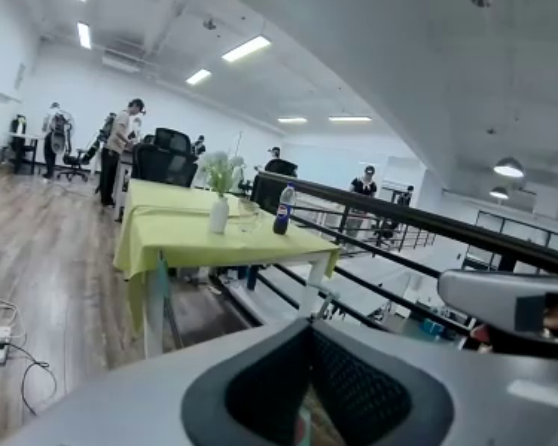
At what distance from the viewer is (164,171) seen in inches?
65.28

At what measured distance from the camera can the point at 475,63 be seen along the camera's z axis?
1785 millimetres

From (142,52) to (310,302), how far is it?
668.7 centimetres

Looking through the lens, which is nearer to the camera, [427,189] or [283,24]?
[283,24]

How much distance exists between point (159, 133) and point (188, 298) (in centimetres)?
126.2

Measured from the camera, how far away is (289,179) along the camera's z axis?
1456mm

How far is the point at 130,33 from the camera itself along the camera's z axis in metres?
3.56

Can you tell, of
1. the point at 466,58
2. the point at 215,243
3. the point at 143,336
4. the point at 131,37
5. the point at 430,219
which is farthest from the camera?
the point at 131,37

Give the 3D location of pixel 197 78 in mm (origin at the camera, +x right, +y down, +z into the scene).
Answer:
(-1991, -3347, 4547)

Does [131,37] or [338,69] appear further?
[131,37]

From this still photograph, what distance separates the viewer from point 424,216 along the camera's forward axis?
823mm

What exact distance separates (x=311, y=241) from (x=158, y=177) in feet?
4.45

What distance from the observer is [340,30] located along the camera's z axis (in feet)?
4.66

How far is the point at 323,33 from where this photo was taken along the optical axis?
141.5 centimetres

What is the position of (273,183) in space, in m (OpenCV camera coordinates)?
(-0.047, -0.292, 1.643)

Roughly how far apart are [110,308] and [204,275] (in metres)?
0.83

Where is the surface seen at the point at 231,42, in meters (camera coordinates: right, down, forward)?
(-1.091, -3.747, 3.850)

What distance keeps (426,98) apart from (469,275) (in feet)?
11.26

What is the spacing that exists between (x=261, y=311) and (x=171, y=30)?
546.4 centimetres

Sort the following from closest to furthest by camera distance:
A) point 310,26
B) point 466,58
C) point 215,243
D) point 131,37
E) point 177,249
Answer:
1. point 177,249
2. point 215,243
3. point 310,26
4. point 466,58
5. point 131,37

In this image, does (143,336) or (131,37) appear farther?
(131,37)

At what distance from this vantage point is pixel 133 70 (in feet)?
14.57

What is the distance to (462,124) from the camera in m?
3.19
